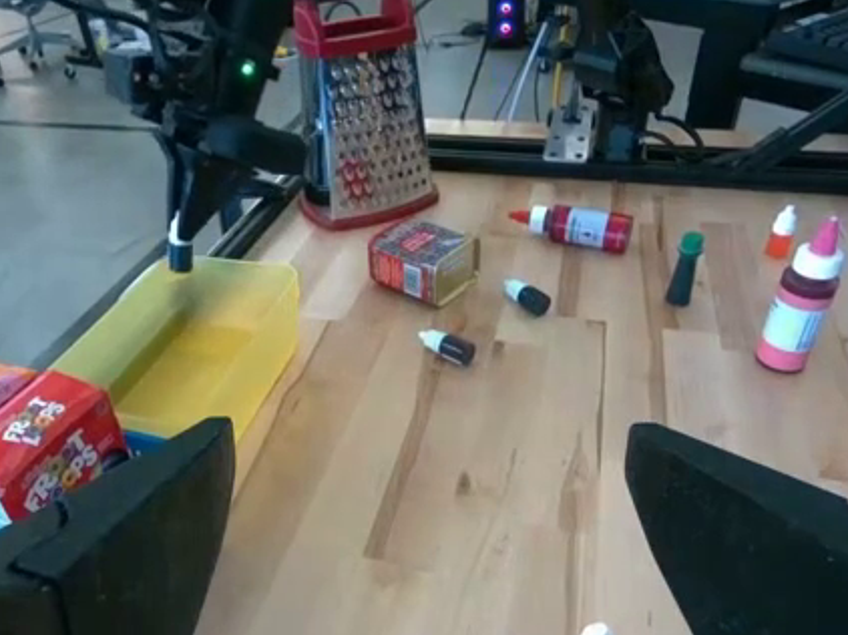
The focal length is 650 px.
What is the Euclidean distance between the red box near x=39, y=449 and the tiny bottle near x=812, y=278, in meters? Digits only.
0.438
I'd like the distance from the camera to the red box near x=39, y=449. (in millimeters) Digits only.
303
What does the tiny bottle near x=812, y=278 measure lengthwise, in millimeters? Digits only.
100
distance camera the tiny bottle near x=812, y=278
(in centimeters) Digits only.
38.8
